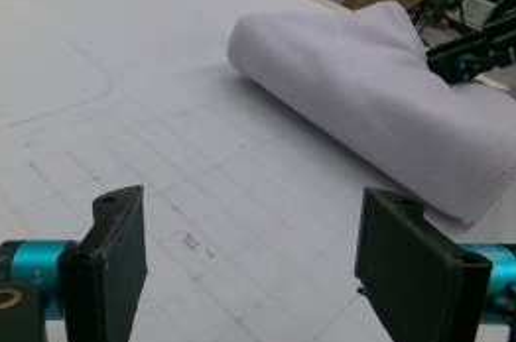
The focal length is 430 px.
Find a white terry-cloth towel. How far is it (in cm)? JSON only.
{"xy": [450, 136], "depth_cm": 22.2}
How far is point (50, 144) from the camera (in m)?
0.214
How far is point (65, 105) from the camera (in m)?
0.241
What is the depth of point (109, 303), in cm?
7.4
